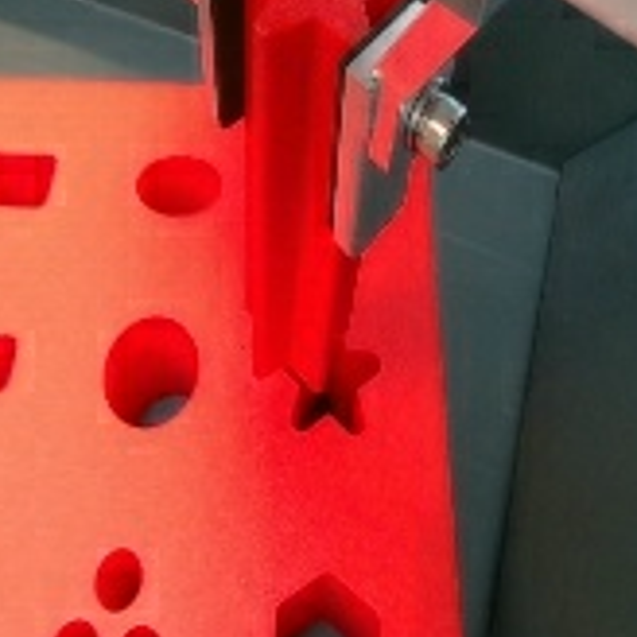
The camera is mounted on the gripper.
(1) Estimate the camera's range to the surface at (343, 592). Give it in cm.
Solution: I'd say 20.2 cm.
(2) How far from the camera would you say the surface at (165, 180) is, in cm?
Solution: The surface at (165, 180) sits about 27.2 cm away.
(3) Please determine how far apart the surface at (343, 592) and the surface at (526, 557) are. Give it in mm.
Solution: 82 mm or so.
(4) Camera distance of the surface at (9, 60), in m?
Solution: 0.359 m or so.
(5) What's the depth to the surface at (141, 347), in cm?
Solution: Roughly 24.0 cm.
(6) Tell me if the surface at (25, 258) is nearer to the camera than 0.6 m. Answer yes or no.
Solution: Yes.
